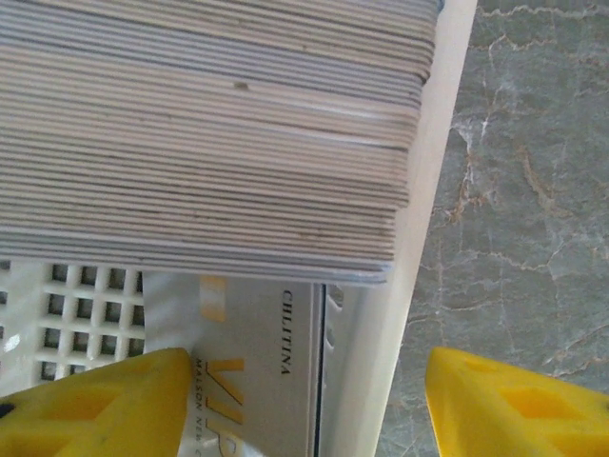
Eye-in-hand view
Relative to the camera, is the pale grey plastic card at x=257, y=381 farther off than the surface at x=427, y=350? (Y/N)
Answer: N
